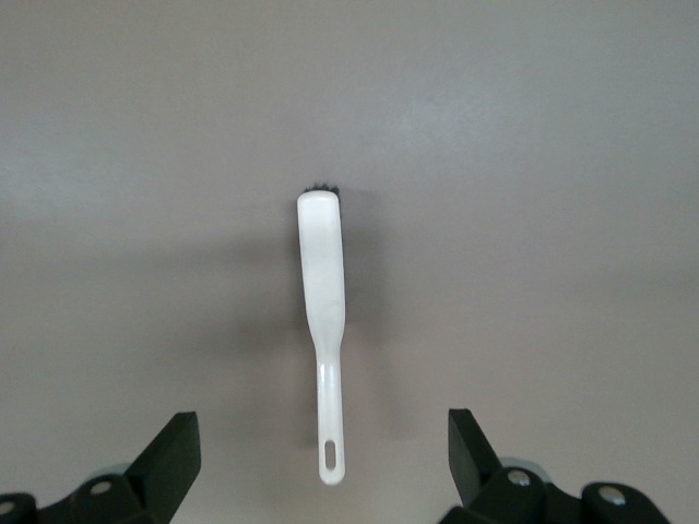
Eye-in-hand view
How big is the gap between the gripper tips and the brush? (in cm)
Answer:
From the fingertips, the distance to the brush comes to 25.2 cm.
In the wrist-mounted camera's frame, is an up or a down shift needed to point at the handle?
Answer:
To point right at the handle, the image-frame shift for the gripper is down.
How far is the handle beyond where the jaws currently end, along the gripper axis? (in cm)
Answer:
The gripper's remaining advance to be level with the handle is 25.4 cm.
